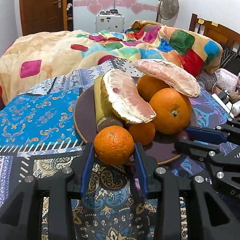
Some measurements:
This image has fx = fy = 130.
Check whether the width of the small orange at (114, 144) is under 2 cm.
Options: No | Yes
No
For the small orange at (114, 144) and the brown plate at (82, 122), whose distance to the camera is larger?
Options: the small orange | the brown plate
the brown plate
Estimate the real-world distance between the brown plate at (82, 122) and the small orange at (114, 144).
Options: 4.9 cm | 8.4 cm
8.4 cm
